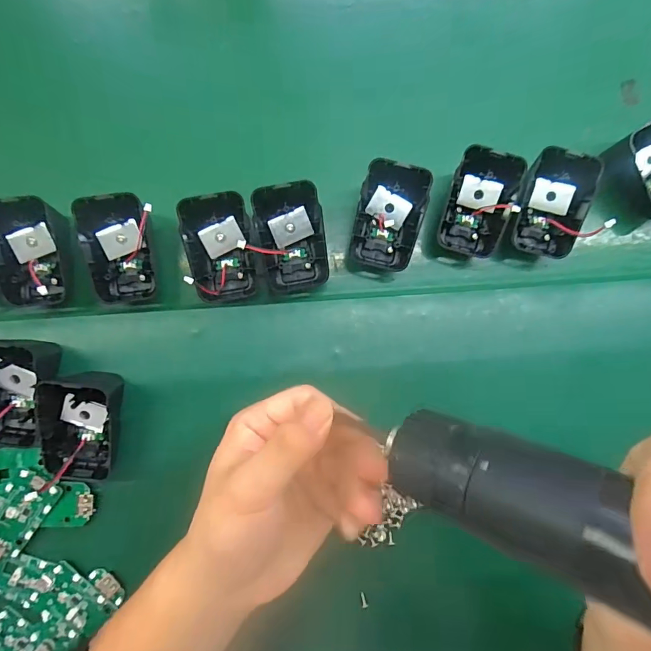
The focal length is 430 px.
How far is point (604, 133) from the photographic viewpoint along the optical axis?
1.074 feet

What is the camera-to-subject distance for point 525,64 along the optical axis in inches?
13.32

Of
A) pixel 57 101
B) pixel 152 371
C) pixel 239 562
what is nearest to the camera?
pixel 239 562

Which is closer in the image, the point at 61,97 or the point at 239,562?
the point at 239,562

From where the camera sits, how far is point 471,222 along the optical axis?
1.010ft

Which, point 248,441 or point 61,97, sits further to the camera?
point 61,97

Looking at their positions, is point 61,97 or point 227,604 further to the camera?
point 61,97

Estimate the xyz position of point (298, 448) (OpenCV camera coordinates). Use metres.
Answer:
(-0.012, 0.054, 0.187)

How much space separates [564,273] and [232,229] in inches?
9.61

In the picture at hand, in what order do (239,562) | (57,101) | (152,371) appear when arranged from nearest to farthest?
(239,562)
(152,371)
(57,101)

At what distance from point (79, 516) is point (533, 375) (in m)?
0.329

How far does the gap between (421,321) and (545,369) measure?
0.096 metres

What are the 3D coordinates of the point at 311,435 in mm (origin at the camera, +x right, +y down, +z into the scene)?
(-6, 48, 186)

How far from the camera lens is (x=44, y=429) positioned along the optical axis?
26.7cm

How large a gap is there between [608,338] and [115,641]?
0.359 meters

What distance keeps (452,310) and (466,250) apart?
0.146ft

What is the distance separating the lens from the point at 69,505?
287mm

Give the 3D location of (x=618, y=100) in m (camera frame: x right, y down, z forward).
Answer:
(0.226, -0.174, 0.328)

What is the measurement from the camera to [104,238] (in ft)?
0.947

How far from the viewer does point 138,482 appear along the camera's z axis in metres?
0.295

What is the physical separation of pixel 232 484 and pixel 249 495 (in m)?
0.011

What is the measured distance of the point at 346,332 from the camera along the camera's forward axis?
305 millimetres

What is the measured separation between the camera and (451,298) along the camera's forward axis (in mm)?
307
